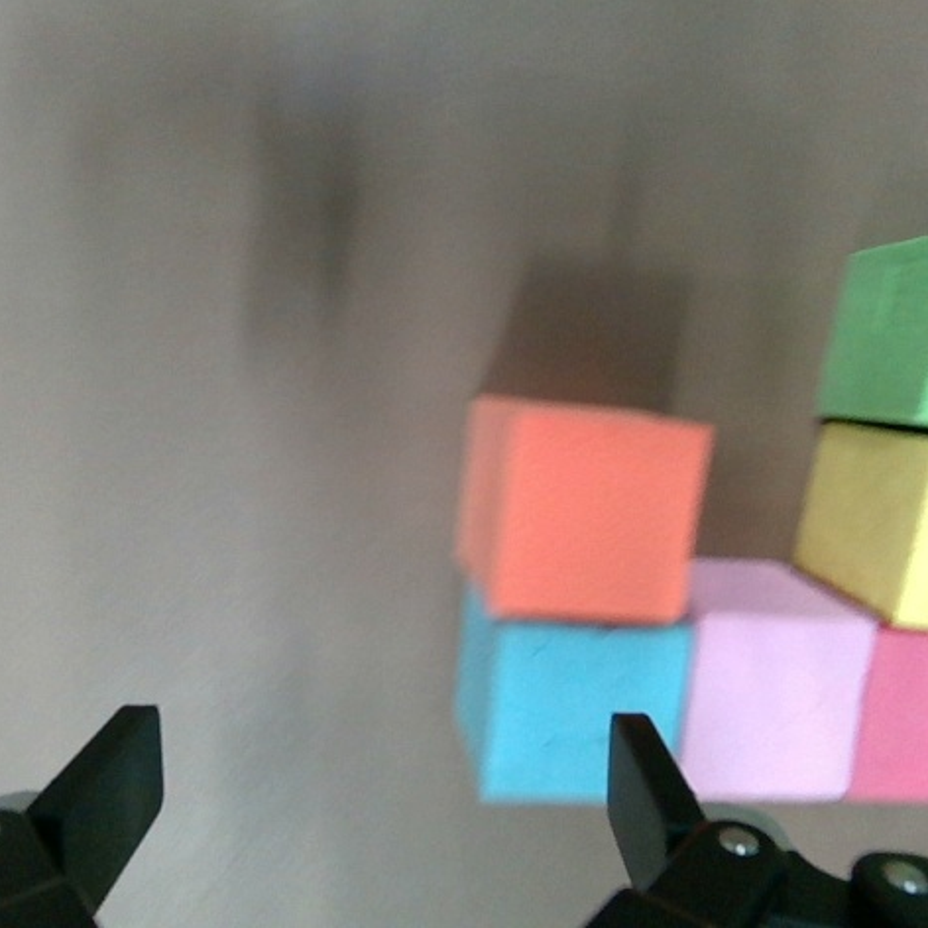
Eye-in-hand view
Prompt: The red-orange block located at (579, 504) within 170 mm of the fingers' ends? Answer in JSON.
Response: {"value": true}

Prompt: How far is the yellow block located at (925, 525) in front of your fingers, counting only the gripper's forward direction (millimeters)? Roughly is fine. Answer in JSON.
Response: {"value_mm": 76}

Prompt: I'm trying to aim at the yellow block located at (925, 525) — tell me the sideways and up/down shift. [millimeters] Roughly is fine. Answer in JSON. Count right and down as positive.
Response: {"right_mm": 163, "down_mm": -37}

